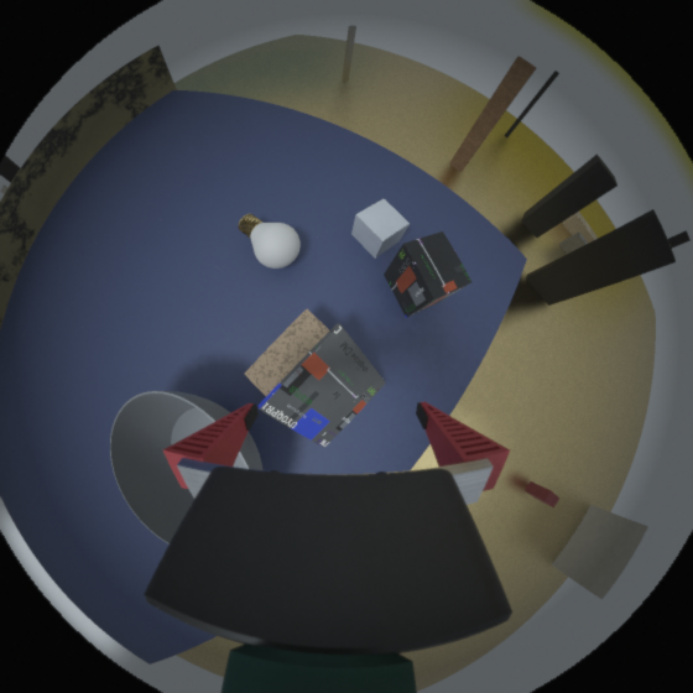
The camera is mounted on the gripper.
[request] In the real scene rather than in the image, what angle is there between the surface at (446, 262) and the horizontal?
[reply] ~0°
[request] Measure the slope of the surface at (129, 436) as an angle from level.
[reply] ~82°
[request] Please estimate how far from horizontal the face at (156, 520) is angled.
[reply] ~85°
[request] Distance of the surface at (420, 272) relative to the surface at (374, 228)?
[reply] ~8.4 centimeters
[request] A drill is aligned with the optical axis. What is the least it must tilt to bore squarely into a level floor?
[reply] ~8°
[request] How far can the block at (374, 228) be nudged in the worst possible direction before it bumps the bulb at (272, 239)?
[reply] ~6.9 centimeters
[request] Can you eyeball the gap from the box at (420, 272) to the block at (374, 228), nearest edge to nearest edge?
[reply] ~2.4 centimeters
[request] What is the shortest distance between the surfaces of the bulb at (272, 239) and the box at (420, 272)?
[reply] ~10.5 centimeters
